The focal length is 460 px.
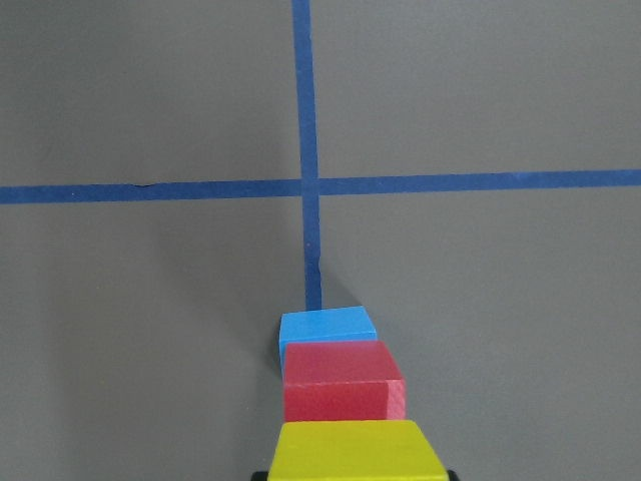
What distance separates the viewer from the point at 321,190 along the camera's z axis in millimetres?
274

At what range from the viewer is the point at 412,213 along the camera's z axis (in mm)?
278

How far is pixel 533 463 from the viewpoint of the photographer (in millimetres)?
303

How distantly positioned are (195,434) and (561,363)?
235mm

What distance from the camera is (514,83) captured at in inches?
10.66

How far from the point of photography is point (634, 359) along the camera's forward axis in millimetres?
296

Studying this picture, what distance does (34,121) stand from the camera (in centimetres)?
26.2

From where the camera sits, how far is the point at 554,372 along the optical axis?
29.5 centimetres

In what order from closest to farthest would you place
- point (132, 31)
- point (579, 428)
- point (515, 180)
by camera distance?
point (132, 31) → point (515, 180) → point (579, 428)

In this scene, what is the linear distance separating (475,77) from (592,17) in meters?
0.076

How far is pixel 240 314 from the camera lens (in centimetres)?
28.2

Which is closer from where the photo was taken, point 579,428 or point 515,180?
point 515,180

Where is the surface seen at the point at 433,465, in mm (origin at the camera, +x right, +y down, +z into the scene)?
(34, 68, 141)

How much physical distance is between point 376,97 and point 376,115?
0.010 metres

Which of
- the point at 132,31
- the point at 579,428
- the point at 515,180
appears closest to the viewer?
the point at 132,31

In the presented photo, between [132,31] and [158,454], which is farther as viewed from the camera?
[158,454]

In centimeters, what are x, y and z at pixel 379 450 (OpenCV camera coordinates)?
(1.9, 6.7, 15.0)

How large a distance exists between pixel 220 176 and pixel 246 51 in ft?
0.236

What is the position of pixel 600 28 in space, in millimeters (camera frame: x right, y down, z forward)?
(163, -125, 269)

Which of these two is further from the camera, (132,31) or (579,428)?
(579,428)

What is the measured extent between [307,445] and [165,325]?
0.508 feet

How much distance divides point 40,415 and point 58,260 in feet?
0.322

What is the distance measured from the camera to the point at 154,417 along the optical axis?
0.943ft
